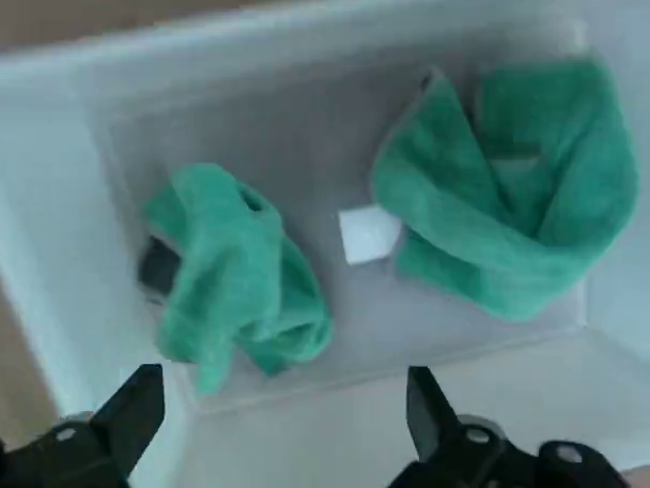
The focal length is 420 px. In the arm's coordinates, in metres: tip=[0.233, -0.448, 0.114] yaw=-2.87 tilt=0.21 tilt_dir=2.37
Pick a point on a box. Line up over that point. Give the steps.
Box: at (319, 397)
Going straight down, the gripper lands at: (282, 296)
Gap right in the image ≈ 0.024 m
Gap up in the image ≈ -0.103 m
Image right, in the arm's axes = (cos(yaw), sin(yaw)) = (cos(-2.87), sin(-2.87)) = (-0.963, -0.268)
Image up, in the arm's axes = (-sin(yaw), cos(yaw)) = (0.268, -0.963)
Move = gap right · image right + gap up · image up = 0.024 · (-0.963, -0.268) + (-0.103) · (0.268, -0.963) = (-0.051, 0.093) m
Goal = tip + move = (0.233, -0.448) + (-0.051, 0.093) = (0.182, -0.355) m
Distance to move = √((-0.051)² + 0.093²) = 0.106 m
Already lined up (within 0.02 m)? 0.106 ≥ 0.02, so no
